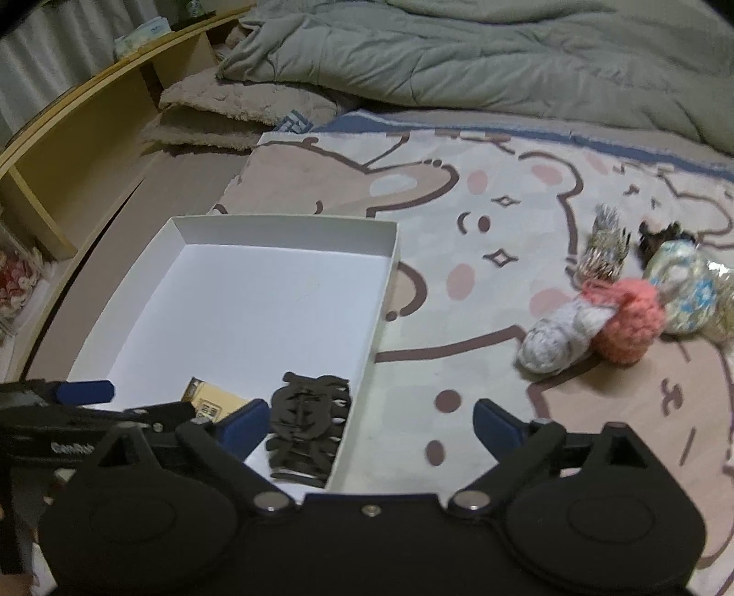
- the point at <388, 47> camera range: 52.7 cm.
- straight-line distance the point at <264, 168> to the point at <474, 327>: 41.0 cm.
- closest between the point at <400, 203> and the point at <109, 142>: The point at <400, 203>.
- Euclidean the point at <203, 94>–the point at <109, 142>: 42.5 cm.
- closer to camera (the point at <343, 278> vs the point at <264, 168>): The point at <343, 278>.
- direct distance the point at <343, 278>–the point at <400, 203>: 13.5 cm.
